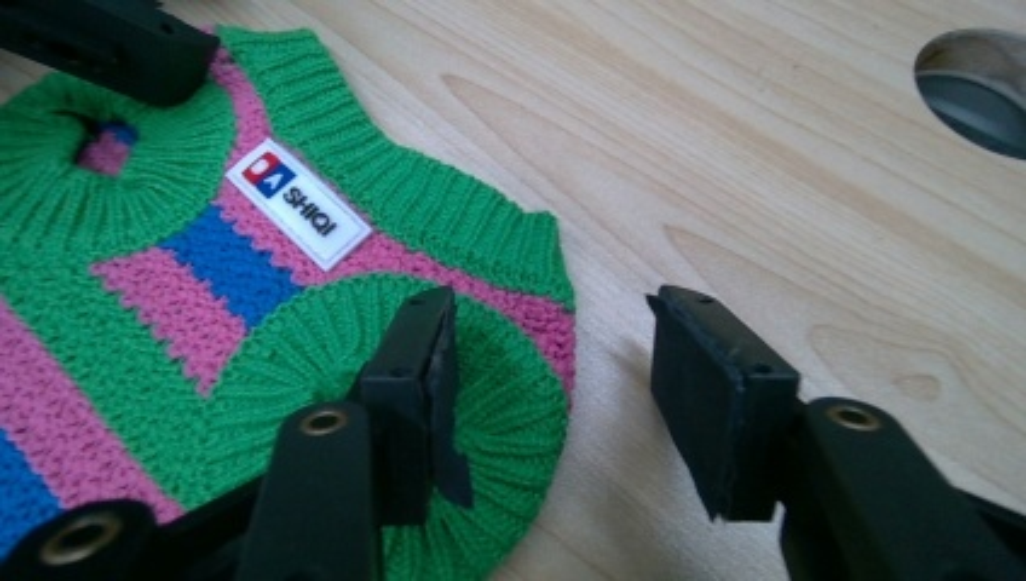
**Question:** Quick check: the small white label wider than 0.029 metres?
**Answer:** No

